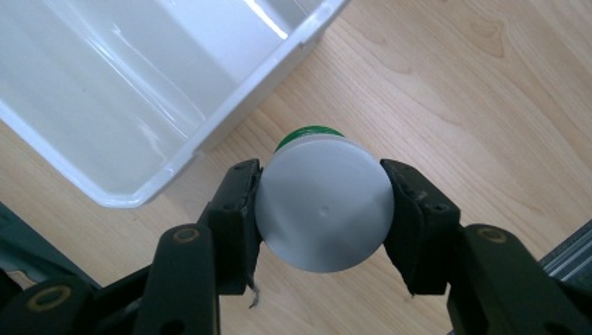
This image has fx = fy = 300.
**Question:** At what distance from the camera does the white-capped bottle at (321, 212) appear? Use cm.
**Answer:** Close to 8.5 cm.

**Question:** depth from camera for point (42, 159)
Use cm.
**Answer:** The camera is 27.7 cm from point (42, 159).

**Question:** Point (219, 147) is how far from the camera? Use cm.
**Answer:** About 27.0 cm.

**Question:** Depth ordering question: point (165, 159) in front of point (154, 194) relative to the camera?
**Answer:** no

